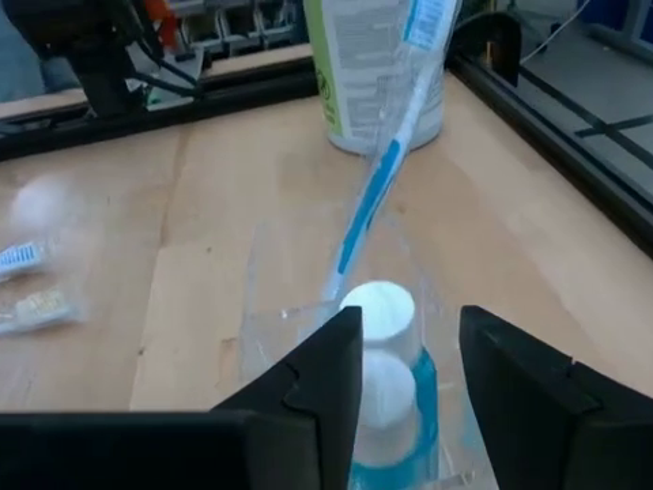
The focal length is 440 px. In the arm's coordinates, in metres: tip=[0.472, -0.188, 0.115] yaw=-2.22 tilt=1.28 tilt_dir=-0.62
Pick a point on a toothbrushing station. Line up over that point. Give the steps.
Toothbrushing station: pixel (384, 316)
Where the gripper would land: (412, 356)
Error right in the picture ≈ -0.007 m
Error up in the picture ≈ 0.009 m
Picture right, in the arm's axes = (cos(yaw), sin(yaw)) = (cos(-2.22), sin(-2.22)) = (-0.605, -0.797)
Picture up, in the arm's axes = (-sin(yaw), cos(yaw)) = (0.797, -0.605)
Move = error right · picture right + error up · picture up = -0.007 · (-0.605, -0.797) + 0.009 · (0.797, -0.605) = (0.011, 0.000) m
Goal = tip + move = (0.472, -0.188) + (0.011, 0.000) = (0.483, -0.188) m
Length of the move = √(0.011² + 0.000²) = 0.011 m
Already lined up (within 0.02 m)? 0.011 < 0.02, so yes
